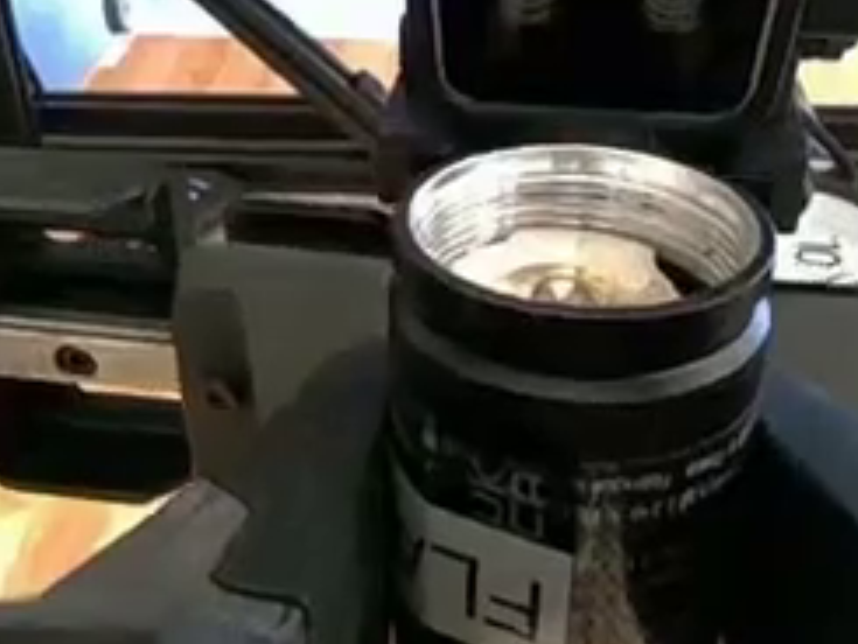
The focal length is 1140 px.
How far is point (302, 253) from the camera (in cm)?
14.4
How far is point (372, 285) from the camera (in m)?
0.140
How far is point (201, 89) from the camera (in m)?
0.669
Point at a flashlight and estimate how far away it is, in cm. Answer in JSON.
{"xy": [576, 477], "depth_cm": 7.6}
